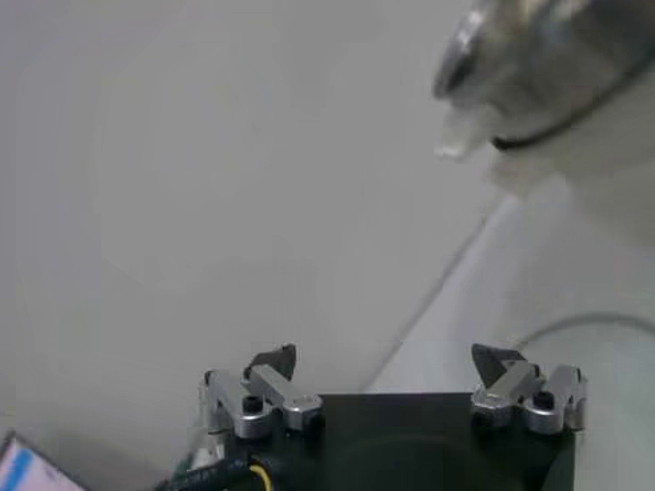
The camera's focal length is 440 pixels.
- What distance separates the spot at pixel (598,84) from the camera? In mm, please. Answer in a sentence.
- That's 251 mm.
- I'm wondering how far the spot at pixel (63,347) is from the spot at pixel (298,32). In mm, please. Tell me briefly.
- Just about 607 mm.
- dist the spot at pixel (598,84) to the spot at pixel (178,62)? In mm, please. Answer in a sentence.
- That's roughly 550 mm.
